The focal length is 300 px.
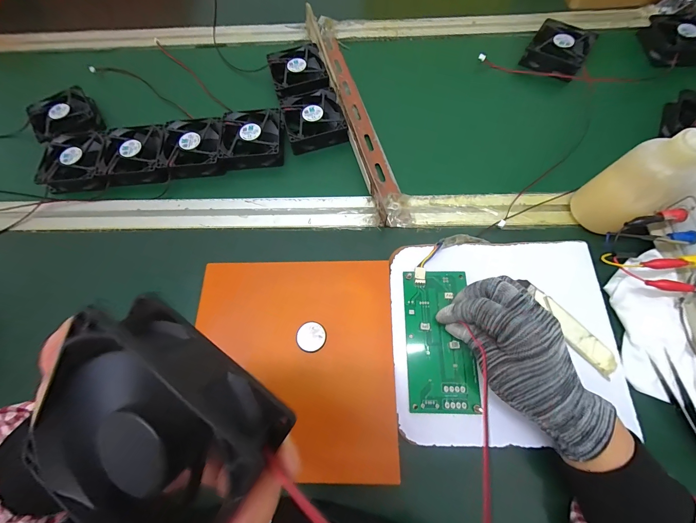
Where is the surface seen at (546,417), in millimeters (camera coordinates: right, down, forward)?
(152, 119, 226)

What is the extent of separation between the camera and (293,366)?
0.281 meters

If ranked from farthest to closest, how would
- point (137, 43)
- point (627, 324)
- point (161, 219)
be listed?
point (137, 43) > point (161, 219) > point (627, 324)

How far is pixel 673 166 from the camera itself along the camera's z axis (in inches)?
10.04

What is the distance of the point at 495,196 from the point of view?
1.193ft

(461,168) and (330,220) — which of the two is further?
(461,168)

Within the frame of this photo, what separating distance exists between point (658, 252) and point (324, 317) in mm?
348

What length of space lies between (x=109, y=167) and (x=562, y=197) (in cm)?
57.8

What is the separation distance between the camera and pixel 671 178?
261 mm

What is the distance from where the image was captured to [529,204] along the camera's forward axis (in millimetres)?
361

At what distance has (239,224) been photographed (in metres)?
0.370

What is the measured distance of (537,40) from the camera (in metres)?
0.433

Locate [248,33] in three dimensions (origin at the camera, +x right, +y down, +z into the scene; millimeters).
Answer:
(-173, -393, 510)

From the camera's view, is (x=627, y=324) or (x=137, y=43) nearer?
(x=627, y=324)

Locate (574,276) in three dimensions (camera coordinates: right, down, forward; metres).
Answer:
(0.233, 0.016, 0.304)

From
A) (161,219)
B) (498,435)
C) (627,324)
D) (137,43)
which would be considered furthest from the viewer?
(137,43)

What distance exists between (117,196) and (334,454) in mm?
410

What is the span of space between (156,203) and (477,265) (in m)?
0.403

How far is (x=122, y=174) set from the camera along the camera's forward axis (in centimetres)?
39.7

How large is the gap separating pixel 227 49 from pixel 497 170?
0.497 m

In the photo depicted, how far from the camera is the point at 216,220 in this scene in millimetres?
376

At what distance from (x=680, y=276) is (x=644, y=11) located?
0.465 metres

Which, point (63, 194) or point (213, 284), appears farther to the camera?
point (63, 194)
